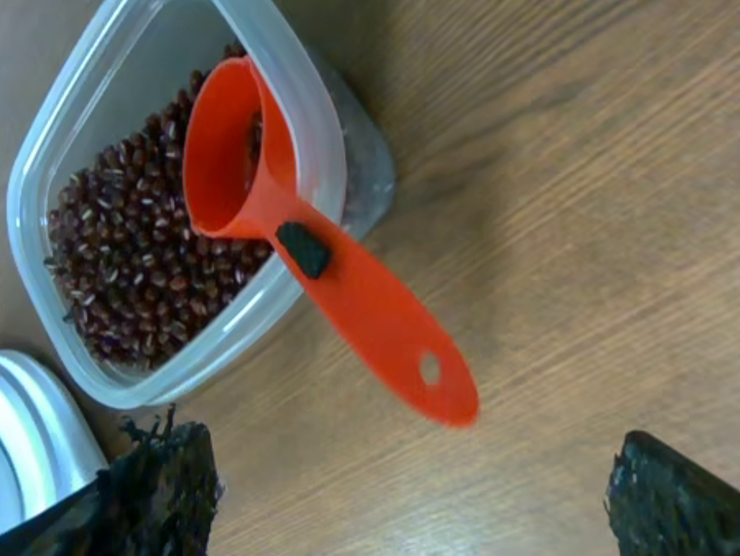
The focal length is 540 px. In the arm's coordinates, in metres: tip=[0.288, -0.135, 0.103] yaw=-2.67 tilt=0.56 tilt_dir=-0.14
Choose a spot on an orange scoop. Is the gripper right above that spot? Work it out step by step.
Orange scoop: at (398, 342)
Spot straight below the gripper: (462, 415)
Error right in the picture ≈ -0.017 m
Error up in the picture ≈ 0.012 m
Picture right, in the arm's axes = (cos(yaw), sin(yaw)) = (cos(-2.67), sin(-2.67)) = (-0.891, -0.454)
Picture up, in the arm's axes = (-sin(yaw), cos(yaw)) = (0.454, -0.891)
Move = error right × picture right + error up × picture up = -0.017 × (-0.891, -0.454) + 0.012 × (0.454, -0.891) = (0.021, -0.003) m
New position = tip + move = (0.288, -0.135) + (0.021, -0.003) = (0.309, -0.138) m
Distance to move = √(0.021² + (-0.003)²) = 0.021 m
Lined up (within 0.02 m)? 0.021 ≥ 0.02, so no
